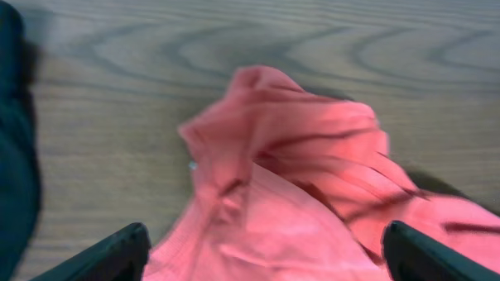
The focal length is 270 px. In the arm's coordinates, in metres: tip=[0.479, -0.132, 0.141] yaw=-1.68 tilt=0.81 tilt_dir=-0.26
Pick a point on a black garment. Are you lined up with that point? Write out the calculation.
Black garment: at (19, 173)
Where the gripper would land if lowered vertically: (240, 236)
Gap right in the picture ≈ -0.182 m
Gap up in the picture ≈ 0.046 m
Picture right, in the arm's axes = (cos(yaw), sin(yaw)) = (cos(-1.68), sin(-1.68)) = (-0.109, -0.994)
Picture up, in the arm's axes = (-sin(yaw), cos(yaw)) = (0.994, -0.109)
Move = gap right × picture right + gap up × picture up = -0.182 × (-0.109, -0.994) + 0.046 × (0.994, -0.109) = (0.066, 0.176) m
New position = tip + move = (0.479, -0.132) + (0.066, 0.176) = (0.545, 0.044) m
Distance to move = √(0.066² + 0.176²) = 0.188 m
Lined up (within 0.02 m)? 0.188 ≥ 0.02, so no
